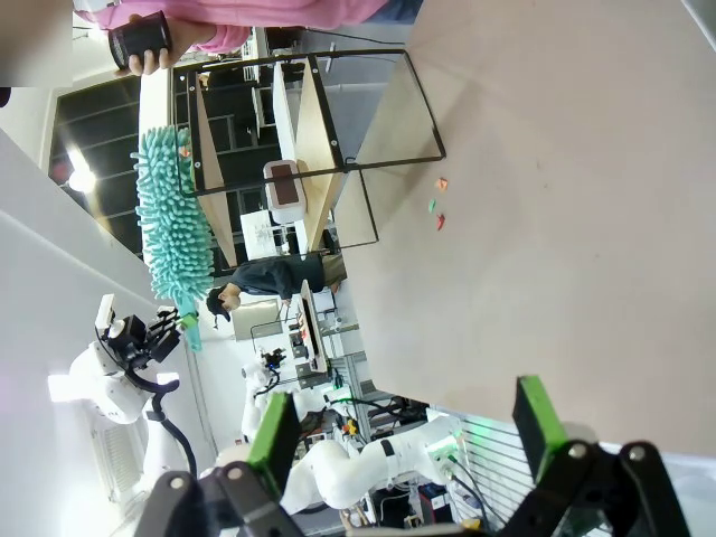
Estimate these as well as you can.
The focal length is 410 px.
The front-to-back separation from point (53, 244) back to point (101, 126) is 97.3 inches.
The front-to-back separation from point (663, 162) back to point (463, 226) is 12.3 inches.
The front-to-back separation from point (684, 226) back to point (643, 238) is 1.6 inches.
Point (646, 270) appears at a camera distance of 10.2 inches.
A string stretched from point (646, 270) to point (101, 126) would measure 246.9 inches.
